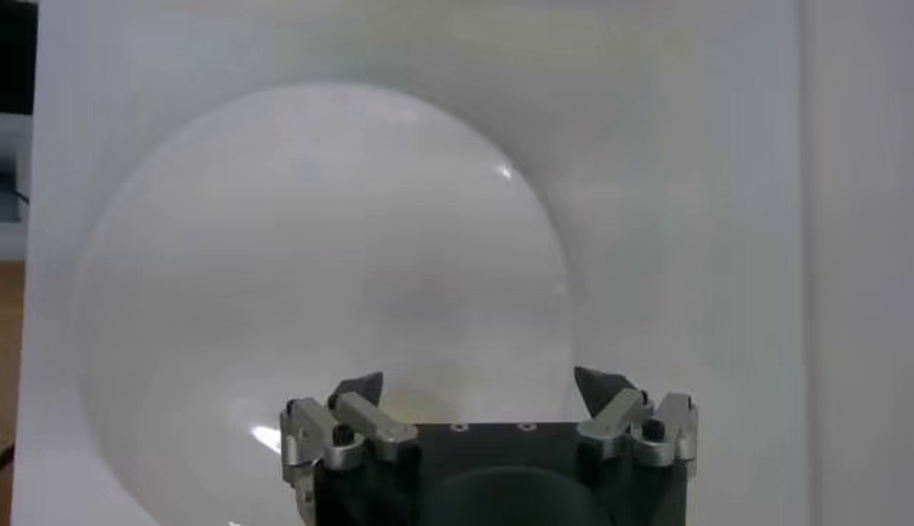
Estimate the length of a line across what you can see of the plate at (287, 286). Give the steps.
Actual span ≈ 31.0 cm
Edge pixels: (84, 383), (540, 203)
Apparent span = √((540 - 84)² + (383 - 203)²) = 490 px
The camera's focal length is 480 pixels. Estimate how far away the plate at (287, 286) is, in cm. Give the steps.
Distance = focal length × actual span / apparent span = 480 × 31.0 / 490 = 30.4 cm
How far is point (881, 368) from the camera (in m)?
0.377
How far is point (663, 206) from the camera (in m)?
0.379
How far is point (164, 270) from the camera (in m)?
0.296
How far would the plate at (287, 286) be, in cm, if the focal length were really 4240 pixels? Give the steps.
Distance = focal length × actual span / apparent span = 4240 × 31.0 / 490 = 268.2 cm
